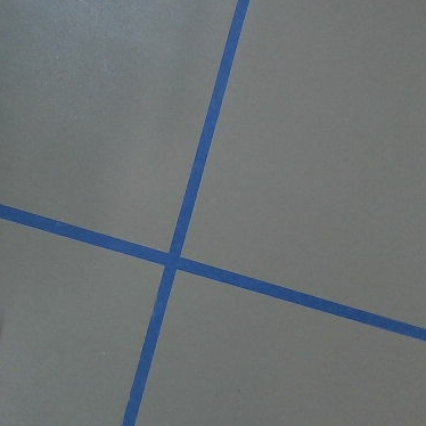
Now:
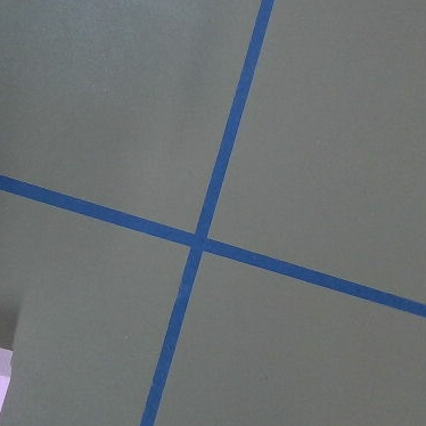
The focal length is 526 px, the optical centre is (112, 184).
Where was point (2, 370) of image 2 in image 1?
out of view
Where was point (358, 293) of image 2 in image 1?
[325, 308]
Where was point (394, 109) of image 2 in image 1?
[355, 134]
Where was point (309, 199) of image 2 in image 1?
[276, 219]
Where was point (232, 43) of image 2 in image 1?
[202, 73]
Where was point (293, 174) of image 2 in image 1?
[261, 196]
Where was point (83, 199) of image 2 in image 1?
[62, 221]
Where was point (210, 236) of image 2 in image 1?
[183, 255]
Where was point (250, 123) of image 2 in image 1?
[219, 148]
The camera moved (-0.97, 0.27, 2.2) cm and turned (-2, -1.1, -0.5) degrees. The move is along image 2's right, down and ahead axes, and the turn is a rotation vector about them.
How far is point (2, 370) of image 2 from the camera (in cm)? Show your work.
Same point in image 1: out of view, so can't triangulate
Estimated depth ≈ 31.6 cm
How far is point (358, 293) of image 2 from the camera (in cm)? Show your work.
Same point in image 1: (325, 308)
Lens distortion: small
Corrected for the turn = (325, 308) rotated by (2, 1.1, 0.5) degrees = (334, 292)
Shift in x = 334 - 358 = -24 px
Pixels from centre = 334 - 112 = 222 px
Depth = (focal length · move right - pixels from centre · move ahead) / shift = (526 · (-0.97) - 222 · 2.2) / (-24) = (-510.22 - 488.4) / (-24) = -998.62 / (-24) = 41.6 cm
